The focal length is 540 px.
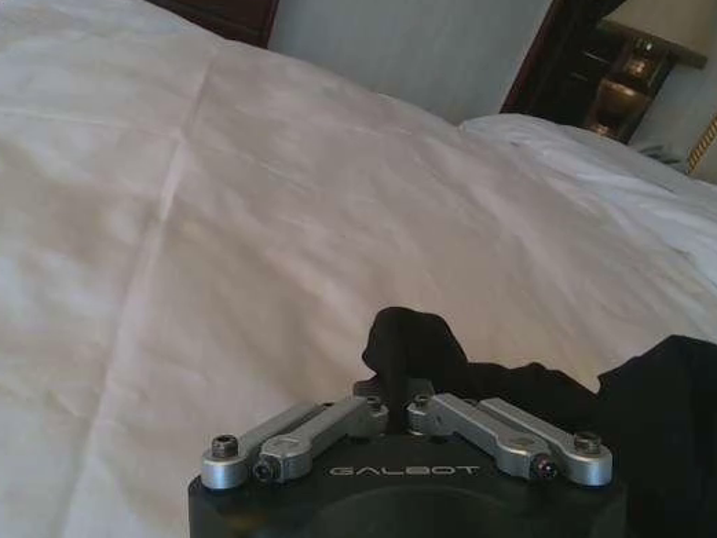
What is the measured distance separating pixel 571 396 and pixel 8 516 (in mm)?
254

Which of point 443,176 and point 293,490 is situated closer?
point 293,490

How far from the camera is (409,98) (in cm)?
333.8

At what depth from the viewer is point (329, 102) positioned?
88.6cm

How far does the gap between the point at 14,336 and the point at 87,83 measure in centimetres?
41.3

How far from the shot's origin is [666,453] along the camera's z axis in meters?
0.253

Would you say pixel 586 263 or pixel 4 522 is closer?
pixel 4 522

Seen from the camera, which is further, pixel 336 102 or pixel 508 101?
pixel 508 101

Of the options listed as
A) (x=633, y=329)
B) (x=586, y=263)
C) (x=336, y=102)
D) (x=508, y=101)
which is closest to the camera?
(x=633, y=329)

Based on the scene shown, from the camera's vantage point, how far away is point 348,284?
394 millimetres

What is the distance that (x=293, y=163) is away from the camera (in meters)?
0.574

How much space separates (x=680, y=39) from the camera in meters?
1.939

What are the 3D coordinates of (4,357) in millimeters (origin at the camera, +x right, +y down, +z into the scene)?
(-147, 37, 224)

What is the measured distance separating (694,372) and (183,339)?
273 millimetres

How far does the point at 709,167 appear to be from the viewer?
2.007m

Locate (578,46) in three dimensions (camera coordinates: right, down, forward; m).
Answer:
(1.297, -1.315, 3.164)

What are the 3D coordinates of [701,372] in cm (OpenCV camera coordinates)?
(18.9, 5.7, 29.8)

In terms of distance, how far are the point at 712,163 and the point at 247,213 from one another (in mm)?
2138

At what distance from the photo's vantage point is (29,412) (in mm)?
205

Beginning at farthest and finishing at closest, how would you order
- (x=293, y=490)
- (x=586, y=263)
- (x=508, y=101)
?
1. (x=508, y=101)
2. (x=586, y=263)
3. (x=293, y=490)

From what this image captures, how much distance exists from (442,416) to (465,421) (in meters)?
0.013

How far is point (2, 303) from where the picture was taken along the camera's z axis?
0.249 meters

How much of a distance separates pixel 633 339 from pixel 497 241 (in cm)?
17.0
